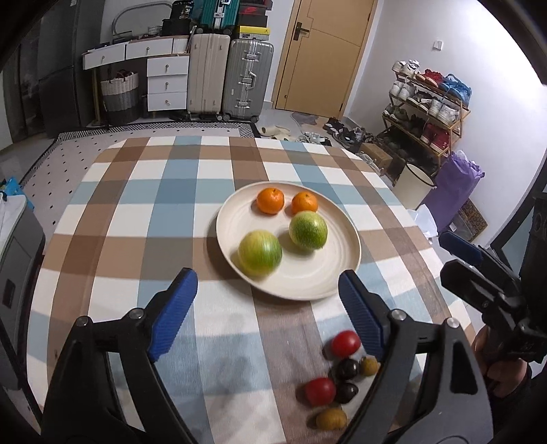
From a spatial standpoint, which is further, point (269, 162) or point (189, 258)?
point (269, 162)

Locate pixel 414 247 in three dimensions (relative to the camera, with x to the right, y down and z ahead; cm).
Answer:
(28.9, 6.6, 33.7)

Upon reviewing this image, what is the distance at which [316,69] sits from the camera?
190.2 centimetres

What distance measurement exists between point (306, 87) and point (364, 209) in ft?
7.259

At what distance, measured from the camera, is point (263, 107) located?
211.3 centimetres

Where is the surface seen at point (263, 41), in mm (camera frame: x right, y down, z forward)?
(-33, -1466, 1349)

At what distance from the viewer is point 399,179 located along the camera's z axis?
3.889 feet

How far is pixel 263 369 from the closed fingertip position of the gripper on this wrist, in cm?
12.3

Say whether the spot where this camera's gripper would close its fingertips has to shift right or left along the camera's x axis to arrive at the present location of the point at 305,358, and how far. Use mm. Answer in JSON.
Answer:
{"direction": "right", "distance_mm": 40}

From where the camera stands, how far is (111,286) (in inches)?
7.24

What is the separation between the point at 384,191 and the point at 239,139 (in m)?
0.376

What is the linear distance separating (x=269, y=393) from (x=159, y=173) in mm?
373

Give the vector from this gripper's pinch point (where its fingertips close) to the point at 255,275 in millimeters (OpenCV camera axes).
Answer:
(-14, 36, 103)

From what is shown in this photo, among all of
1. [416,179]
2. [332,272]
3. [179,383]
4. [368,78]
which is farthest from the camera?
[368,78]

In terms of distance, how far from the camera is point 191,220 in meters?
0.282

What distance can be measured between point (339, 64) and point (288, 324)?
8.570 feet

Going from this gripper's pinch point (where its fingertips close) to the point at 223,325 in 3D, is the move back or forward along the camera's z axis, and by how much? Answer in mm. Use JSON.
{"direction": "forward", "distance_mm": 61}

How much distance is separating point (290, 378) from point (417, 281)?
26.1cm

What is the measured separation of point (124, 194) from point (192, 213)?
130mm

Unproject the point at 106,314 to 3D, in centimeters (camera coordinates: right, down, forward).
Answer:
(-17.6, 11.1, 15.9)

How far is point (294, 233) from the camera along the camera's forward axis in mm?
259

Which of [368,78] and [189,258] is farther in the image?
[368,78]

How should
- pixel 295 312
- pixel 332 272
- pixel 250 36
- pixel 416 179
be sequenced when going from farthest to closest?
1. pixel 250 36
2. pixel 416 179
3. pixel 332 272
4. pixel 295 312

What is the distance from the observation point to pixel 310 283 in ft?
0.802

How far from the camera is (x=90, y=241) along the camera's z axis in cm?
21.3

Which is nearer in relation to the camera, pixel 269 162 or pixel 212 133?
pixel 269 162

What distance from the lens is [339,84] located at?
2077mm
